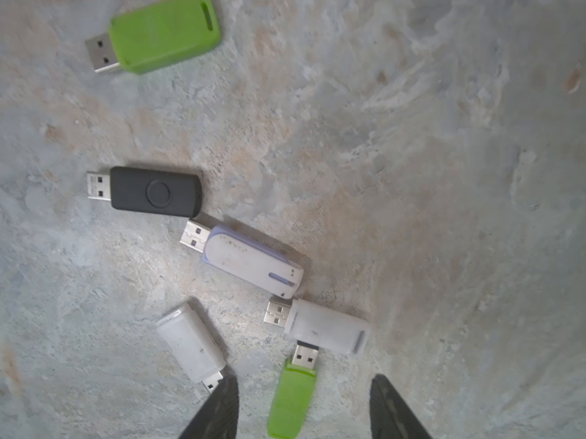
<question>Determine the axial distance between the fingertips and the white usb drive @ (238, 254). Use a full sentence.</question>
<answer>Moving straight along its axis, the tool tip reaches the level of the white usb drive @ (238, 254) after 5.0 centimeters.</answer>
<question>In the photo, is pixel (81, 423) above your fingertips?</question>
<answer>No.</answer>
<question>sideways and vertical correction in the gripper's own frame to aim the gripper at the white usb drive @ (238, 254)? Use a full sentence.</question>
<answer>The sideways and vertical offset from the gripper's axis to the white usb drive @ (238, 254) is 3.2 centimeters left and 2.1 centimeters up.</answer>
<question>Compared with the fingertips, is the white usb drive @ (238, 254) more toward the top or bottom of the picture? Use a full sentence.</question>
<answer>The white usb drive @ (238, 254) is closer to the top edge than the fingertips.</answer>
